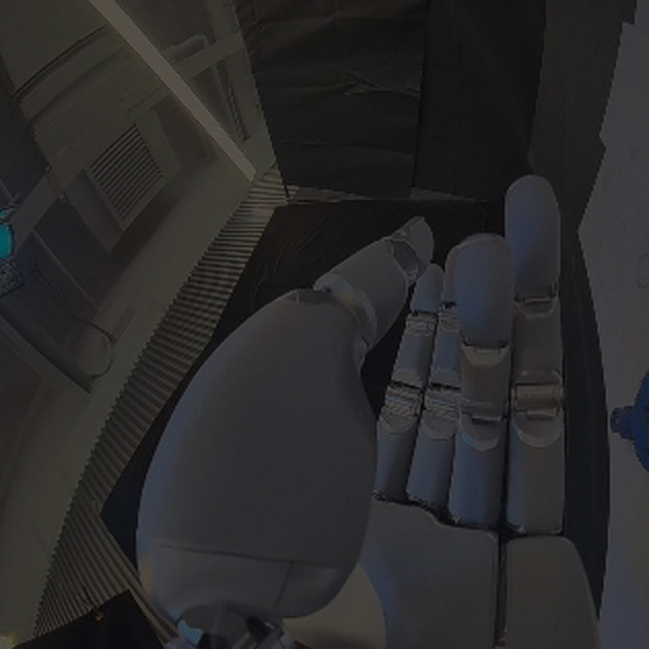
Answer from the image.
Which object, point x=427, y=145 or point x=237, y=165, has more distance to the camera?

point x=237, y=165

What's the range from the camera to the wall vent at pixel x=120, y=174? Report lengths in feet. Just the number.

5.9

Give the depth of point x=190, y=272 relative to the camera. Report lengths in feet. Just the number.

5.9

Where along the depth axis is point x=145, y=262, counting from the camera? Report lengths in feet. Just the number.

6.5

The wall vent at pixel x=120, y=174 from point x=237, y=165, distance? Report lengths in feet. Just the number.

3.2

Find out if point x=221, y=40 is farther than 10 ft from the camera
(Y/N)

N.

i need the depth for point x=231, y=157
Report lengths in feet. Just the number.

6.9

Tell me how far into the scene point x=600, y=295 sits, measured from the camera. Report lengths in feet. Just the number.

0.7

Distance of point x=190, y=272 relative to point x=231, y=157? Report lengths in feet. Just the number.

2.9

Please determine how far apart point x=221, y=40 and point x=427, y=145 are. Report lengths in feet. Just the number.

7.0

